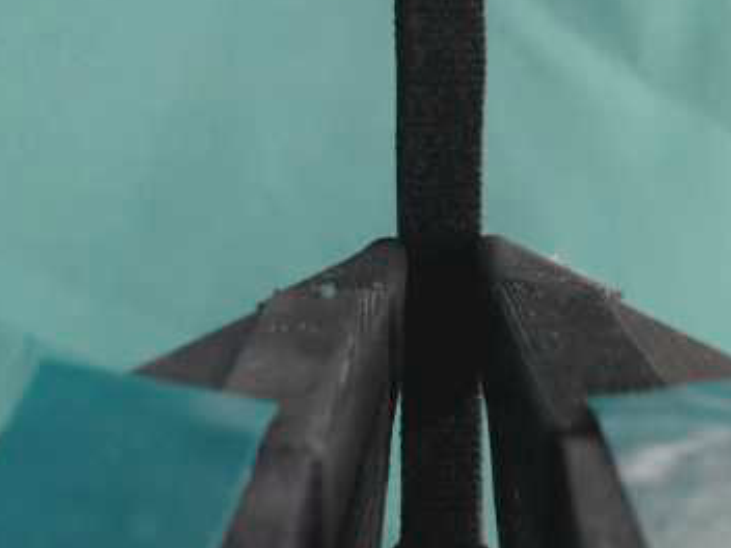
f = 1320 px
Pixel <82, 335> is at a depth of 42.0 cm.
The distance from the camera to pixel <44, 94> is 46.7 cm.
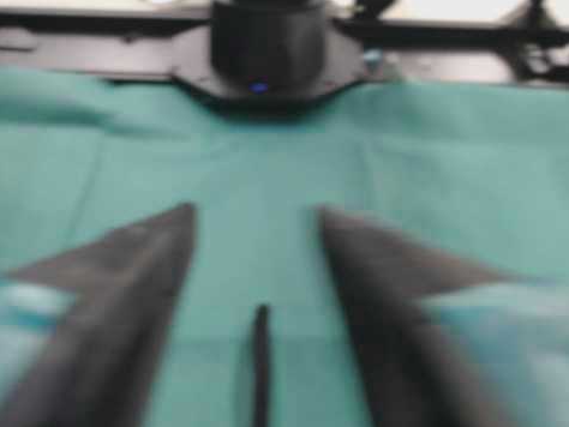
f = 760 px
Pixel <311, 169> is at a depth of 71.1 cm.
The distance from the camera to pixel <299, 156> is 73.1 cm.
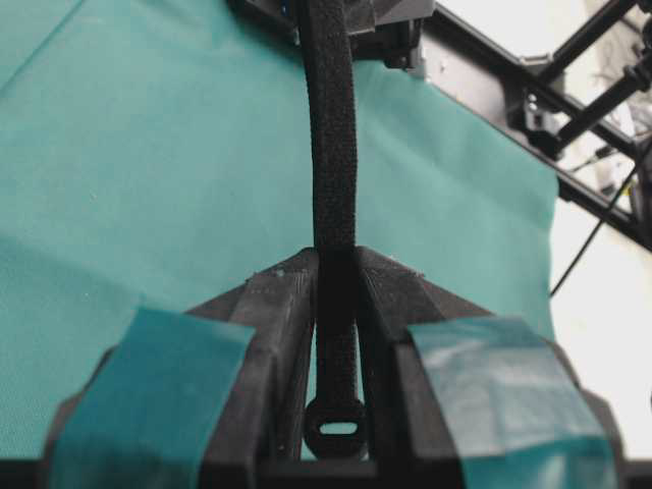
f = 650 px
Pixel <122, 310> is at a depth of 39.4 cm.
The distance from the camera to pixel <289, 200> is 52.6 cm.
